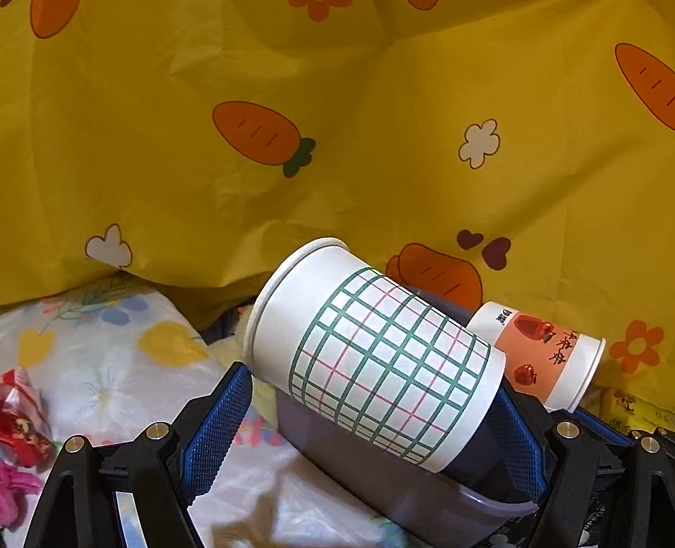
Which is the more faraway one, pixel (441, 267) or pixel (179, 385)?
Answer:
It would be pixel (441, 267).
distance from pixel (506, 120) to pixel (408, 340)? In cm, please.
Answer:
I get 37.6 centimetres.
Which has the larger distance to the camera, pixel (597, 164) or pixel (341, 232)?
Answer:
pixel (341, 232)
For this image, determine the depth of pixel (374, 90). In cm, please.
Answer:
Roughly 44.1 centimetres.
